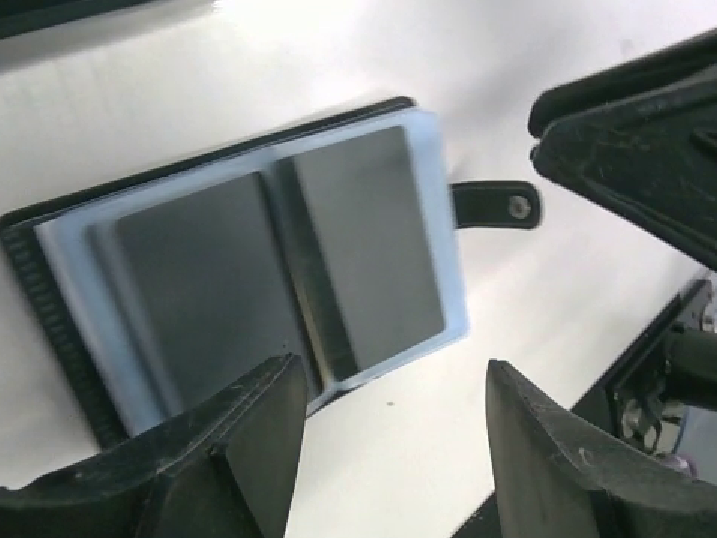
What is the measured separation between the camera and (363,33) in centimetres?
23.0

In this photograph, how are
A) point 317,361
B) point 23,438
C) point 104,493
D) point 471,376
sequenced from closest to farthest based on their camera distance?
point 104,493 < point 23,438 < point 317,361 < point 471,376

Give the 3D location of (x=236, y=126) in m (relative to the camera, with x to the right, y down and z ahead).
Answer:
(-0.040, -0.046, 0.199)

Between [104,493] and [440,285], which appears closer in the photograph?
[104,493]

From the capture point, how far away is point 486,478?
1.025ft

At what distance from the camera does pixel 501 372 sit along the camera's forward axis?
12.5cm

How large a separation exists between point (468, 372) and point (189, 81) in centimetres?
18.6

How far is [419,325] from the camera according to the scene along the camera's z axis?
0.251m

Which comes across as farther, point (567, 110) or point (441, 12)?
point (441, 12)

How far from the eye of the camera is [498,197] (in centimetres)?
25.0

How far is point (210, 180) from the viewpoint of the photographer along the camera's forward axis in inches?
7.47

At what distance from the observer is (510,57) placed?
0.956ft

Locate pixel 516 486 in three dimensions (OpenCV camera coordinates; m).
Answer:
(0.027, 0.037, 0.095)

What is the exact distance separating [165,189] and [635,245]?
342mm

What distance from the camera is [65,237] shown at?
0.163 meters

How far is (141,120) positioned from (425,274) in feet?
0.408

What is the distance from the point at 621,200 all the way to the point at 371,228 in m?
0.108
